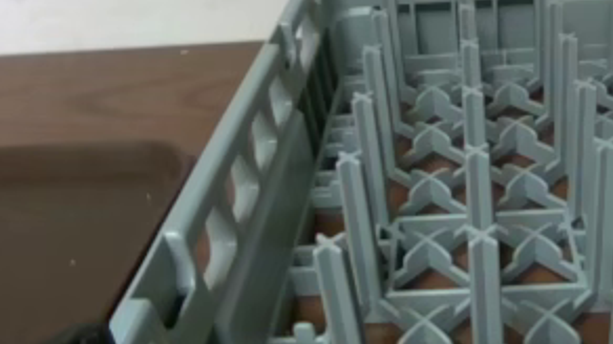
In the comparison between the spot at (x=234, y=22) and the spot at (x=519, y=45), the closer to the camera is the spot at (x=519, y=45).
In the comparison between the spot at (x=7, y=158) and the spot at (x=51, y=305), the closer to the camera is the spot at (x=51, y=305).
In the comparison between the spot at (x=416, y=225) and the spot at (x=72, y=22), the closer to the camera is the spot at (x=416, y=225).
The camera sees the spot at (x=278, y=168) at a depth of 35.6 cm.
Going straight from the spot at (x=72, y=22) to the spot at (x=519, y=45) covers 41.1 cm.
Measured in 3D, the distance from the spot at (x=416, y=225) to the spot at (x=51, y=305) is 19.2 cm.
